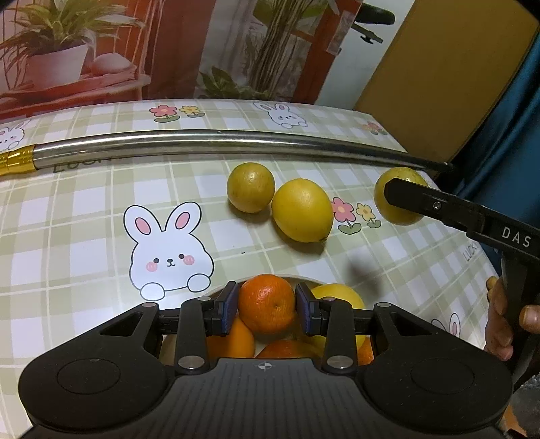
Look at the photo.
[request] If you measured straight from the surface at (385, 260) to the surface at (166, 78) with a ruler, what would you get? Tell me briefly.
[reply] That's roughly 54.8 cm.
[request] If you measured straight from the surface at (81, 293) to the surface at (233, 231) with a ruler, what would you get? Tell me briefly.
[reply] That's roughly 14.3 cm.
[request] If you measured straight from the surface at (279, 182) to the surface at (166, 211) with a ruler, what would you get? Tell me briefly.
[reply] That's roughly 13.2 cm.
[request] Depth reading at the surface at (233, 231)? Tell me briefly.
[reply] 22.9 cm or so.
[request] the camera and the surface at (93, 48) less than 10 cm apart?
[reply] no
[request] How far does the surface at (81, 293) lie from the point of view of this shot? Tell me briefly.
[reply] Depth: 15.0 cm.
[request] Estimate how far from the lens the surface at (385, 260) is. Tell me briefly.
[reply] It's 26.9 cm away.
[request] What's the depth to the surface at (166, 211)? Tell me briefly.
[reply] That's 21.8 cm.
